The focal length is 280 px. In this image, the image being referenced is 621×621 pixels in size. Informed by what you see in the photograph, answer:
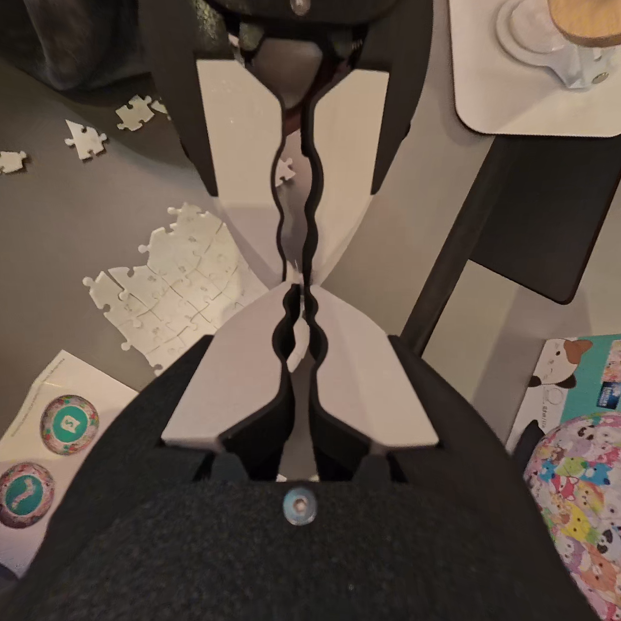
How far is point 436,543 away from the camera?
0.149ft

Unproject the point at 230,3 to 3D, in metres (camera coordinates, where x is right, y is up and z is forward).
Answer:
(-0.023, 0.088, 0.080)

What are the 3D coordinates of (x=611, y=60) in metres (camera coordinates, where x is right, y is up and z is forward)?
(0.254, 0.211, 0.244)

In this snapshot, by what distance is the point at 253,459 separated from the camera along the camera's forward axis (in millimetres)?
71

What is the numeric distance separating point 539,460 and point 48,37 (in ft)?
1.49

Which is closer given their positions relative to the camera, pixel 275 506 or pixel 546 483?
pixel 275 506

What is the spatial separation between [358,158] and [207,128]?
57mm

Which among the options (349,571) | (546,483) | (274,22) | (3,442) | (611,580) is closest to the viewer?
(349,571)

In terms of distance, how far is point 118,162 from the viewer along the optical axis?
10.04 inches

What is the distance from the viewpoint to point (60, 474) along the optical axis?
21.1 cm

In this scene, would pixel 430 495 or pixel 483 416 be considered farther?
pixel 483 416

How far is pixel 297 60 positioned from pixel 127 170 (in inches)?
8.80

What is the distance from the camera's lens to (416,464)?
0.197 ft

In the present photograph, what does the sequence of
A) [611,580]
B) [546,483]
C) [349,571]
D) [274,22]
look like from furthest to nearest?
1. [546,483]
2. [611,580]
3. [274,22]
4. [349,571]

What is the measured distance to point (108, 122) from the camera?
0.856 feet

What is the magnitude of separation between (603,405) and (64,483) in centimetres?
37.5

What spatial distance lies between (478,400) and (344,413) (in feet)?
0.70

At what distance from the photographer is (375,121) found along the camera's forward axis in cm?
10.6

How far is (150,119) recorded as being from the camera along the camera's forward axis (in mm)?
262

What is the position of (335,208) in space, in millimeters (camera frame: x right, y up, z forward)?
(10, 43, 119)

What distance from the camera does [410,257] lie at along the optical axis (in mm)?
251

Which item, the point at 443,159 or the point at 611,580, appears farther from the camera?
the point at 443,159

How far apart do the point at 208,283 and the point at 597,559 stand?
0.900ft
